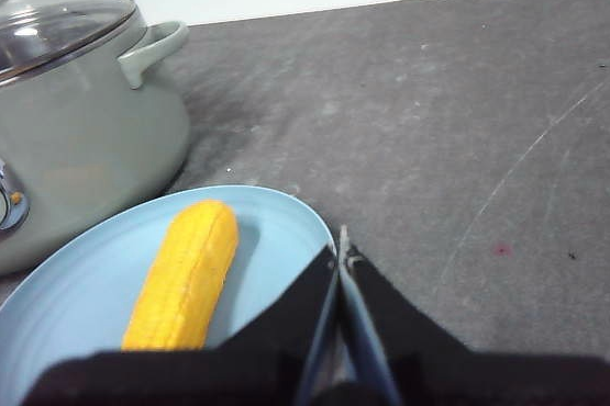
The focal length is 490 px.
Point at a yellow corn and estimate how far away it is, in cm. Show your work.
Location: (179, 295)
Edges: (150, 267), (219, 293)
Span in the image = √((219 - 150)² + (293 - 267)²) = 74 px
Real span ≈ 4.1 cm
Depth = focal length · real span / span in the image = 490 · 4.1 / 74 = 27.1 cm
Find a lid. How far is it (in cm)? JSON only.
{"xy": [32, 29], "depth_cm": 44.3}
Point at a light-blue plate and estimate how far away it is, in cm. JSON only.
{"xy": [71, 306], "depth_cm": 30.9}
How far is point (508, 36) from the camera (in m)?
0.553
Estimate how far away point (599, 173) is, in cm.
32.9
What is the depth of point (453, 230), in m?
0.312
